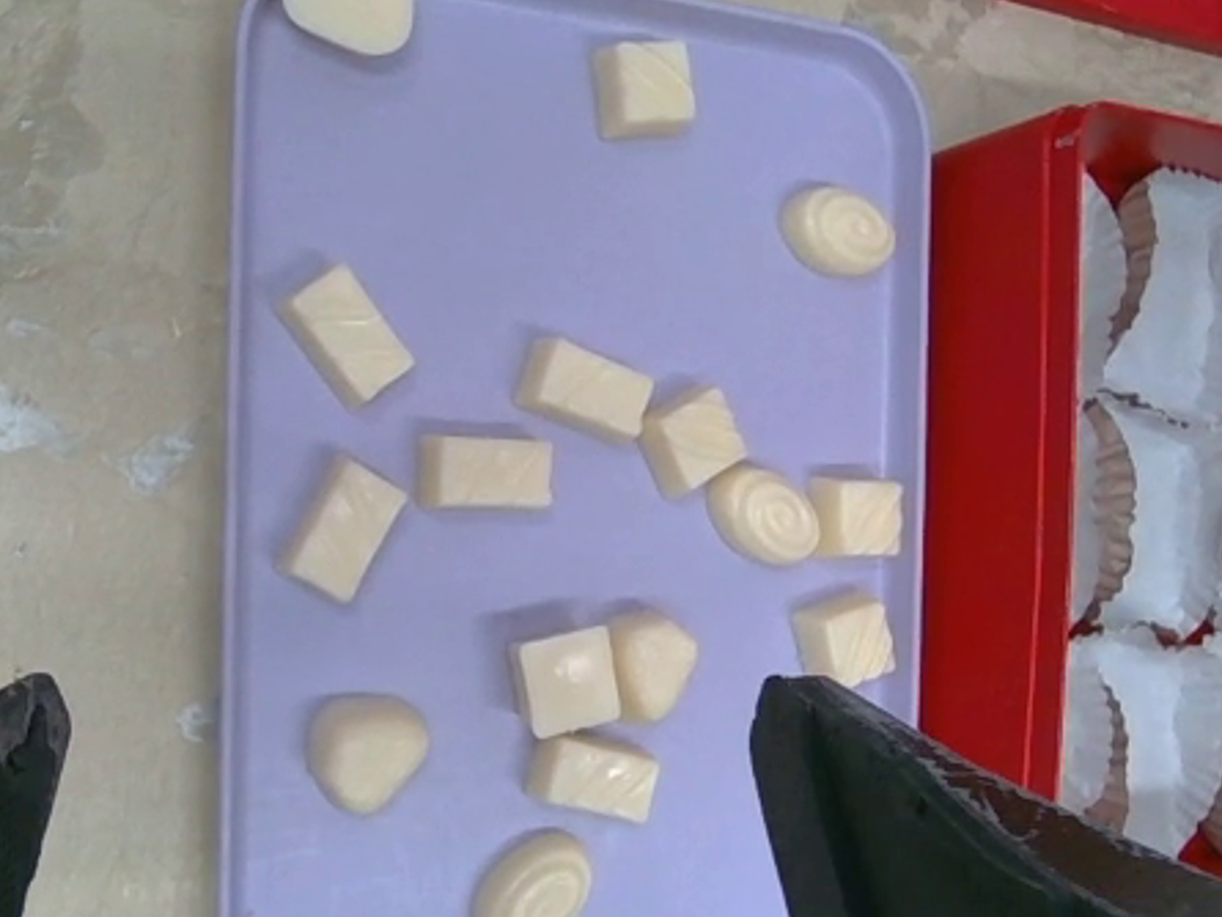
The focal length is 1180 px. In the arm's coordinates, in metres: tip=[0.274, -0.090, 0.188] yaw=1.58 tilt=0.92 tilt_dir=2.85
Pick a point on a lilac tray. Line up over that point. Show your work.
Lilac tray: at (432, 171)
Spot straight below the gripper: (227, 618)
Error right in the image ≈ 0.054 m
Error up in the image ≈ 0.123 m
Image right, in the arm's axes = (cos(yaw), sin(yaw)) = (cos(1.58), sin(1.58)) = (-0.009, 1.000)
Image up, in the arm's axes = (-sin(yaw), cos(yaw)) = (-1.000, -0.009)
Move = error right · image right + error up · image up = 0.054 · (-0.009, 1.000) + 0.123 · (-1.000, -0.009) = (-0.123, 0.053) m
Target = tip + move = (0.274, -0.090) + (-0.123, 0.053) = (0.151, -0.037) m
Distance to move = √((-0.123)² + 0.053²) = 0.134 m
Lined up to begin with (within 0.02 m)? 0.134 ≥ 0.02, so no
